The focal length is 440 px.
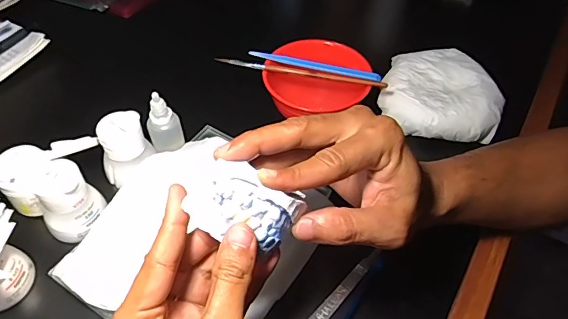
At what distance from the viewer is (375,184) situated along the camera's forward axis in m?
0.280

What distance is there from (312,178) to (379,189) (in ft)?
0.172

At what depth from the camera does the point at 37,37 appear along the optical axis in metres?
0.536

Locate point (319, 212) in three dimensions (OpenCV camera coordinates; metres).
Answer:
(0.022, 0.032, 0.267)

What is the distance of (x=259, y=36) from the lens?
703mm

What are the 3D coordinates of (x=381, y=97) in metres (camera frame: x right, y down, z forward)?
(0.104, -0.066, 0.468)

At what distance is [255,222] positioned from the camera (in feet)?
0.834

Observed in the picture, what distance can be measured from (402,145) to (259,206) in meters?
0.097

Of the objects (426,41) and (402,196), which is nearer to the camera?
(402,196)

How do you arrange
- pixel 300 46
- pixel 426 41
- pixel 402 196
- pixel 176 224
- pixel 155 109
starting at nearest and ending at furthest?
1. pixel 176 224
2. pixel 402 196
3. pixel 155 109
4. pixel 300 46
5. pixel 426 41

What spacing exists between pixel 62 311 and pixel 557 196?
1.390 ft

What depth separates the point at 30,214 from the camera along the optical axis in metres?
0.391

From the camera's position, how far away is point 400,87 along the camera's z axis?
1.516ft

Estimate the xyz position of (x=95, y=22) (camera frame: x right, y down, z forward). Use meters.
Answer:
(-0.251, -0.182, 0.587)

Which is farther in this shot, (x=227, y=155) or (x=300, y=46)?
(x=300, y=46)

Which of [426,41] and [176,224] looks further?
[426,41]

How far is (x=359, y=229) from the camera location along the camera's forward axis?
260mm

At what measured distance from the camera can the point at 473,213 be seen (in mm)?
337

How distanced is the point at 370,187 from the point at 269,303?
128 mm

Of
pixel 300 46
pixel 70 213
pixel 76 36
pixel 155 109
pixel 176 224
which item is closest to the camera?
pixel 176 224

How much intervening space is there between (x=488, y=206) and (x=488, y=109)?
0.460ft

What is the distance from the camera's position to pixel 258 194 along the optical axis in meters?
0.251

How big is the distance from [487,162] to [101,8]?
0.517 metres
